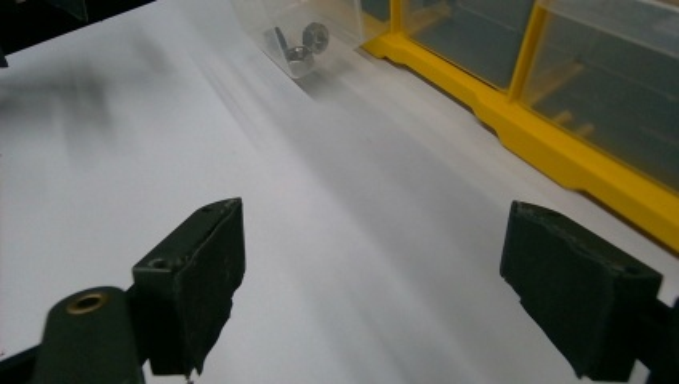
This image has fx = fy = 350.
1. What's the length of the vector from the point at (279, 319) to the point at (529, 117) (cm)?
19.6 cm
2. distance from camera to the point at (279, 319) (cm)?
18.8 cm
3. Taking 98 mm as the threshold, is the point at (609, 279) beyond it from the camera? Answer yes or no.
no
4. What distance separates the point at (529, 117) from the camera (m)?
0.221 m
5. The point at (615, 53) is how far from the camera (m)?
0.170 m
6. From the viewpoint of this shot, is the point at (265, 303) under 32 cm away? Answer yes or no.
yes
